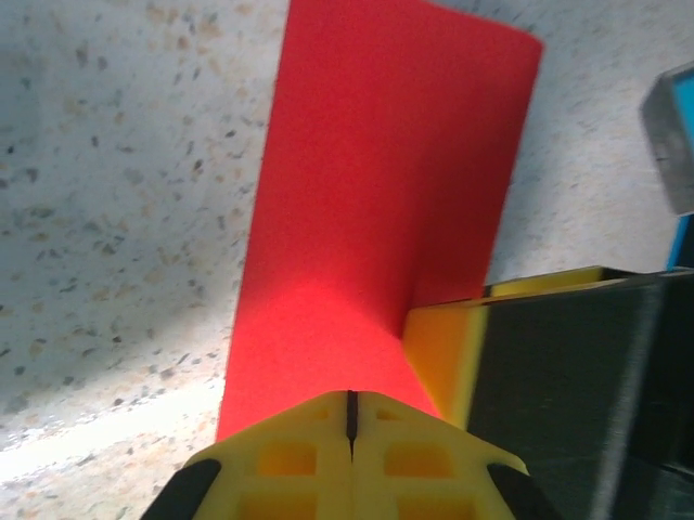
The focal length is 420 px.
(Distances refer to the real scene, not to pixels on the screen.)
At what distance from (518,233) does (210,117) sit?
0.533ft

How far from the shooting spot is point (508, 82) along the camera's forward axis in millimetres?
154

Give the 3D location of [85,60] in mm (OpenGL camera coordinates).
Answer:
(-47, 36, -76)

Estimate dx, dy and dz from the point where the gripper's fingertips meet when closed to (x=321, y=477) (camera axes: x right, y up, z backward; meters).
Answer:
(-0.005, 0.004, 0.034)

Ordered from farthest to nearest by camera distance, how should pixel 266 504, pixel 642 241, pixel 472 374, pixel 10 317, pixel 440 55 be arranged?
pixel 642 241
pixel 440 55
pixel 472 374
pixel 10 317
pixel 266 504

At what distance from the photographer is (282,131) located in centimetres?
10.6

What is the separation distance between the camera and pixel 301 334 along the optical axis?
4.97 inches

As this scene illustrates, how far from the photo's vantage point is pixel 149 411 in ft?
0.33

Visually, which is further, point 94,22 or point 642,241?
point 642,241

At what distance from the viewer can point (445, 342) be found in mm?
117

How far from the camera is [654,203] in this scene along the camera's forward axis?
0.37 meters

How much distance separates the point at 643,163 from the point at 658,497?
0.974ft

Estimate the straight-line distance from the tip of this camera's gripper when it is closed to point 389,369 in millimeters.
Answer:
61

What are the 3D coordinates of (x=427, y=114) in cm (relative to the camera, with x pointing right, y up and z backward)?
(2.6, 4.6, -13.4)

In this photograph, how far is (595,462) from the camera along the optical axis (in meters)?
0.09

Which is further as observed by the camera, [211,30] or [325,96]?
[325,96]

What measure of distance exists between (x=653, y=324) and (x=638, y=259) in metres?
0.35

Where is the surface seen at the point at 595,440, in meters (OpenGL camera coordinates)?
(0.056, -0.041, -0.094)

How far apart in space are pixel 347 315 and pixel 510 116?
98 mm

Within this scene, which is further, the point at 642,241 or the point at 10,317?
the point at 642,241

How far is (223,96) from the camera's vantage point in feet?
0.31

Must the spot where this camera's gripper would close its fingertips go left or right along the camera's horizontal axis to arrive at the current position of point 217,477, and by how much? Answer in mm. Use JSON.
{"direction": "left", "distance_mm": 19}

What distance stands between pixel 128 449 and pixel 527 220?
191 millimetres

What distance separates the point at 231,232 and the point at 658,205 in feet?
1.36

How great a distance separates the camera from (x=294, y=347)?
12.6 cm

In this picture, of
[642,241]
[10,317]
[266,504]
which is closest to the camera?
[266,504]

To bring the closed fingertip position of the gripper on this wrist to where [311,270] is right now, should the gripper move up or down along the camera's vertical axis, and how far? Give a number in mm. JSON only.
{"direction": "up", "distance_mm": 31}
